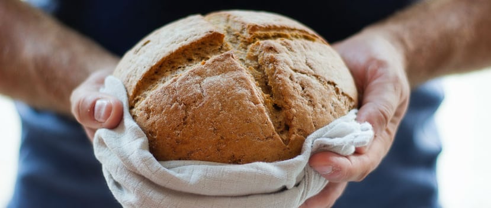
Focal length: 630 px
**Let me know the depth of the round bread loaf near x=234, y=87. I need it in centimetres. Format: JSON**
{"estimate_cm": 52.1}

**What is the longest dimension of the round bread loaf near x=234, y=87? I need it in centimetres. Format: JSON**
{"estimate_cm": 19.5}

